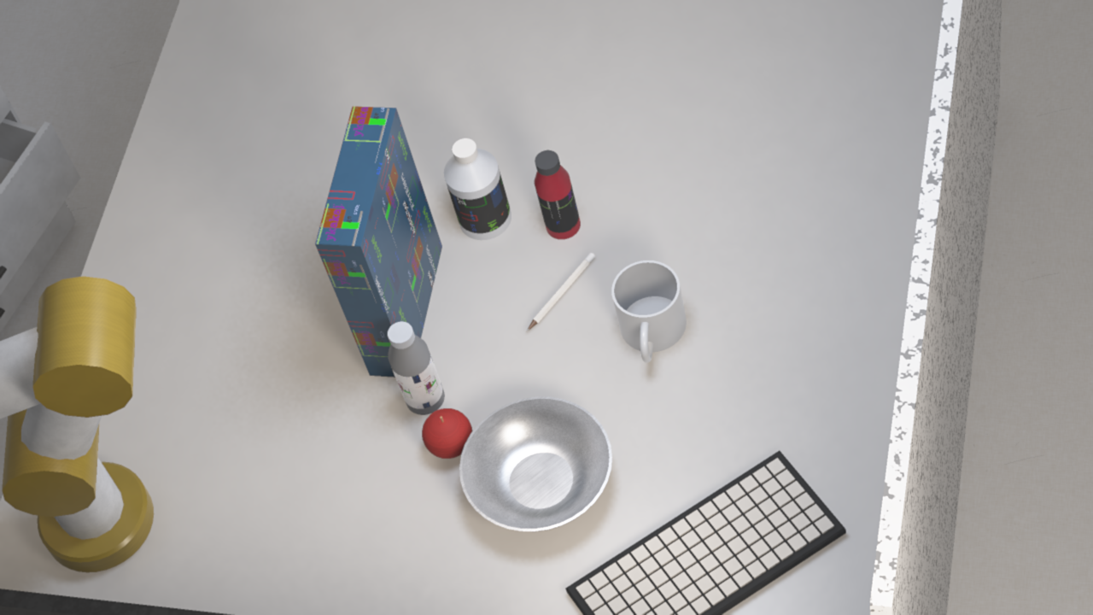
the spot at pixel 587,597 depth estimate	2.54 m
measured distance the box at 378,235 to the bottle at 476,191	0.22 m
distance camera to the bottle at 476,191	2.78 m
depth of the box at 378,235	2.59 m
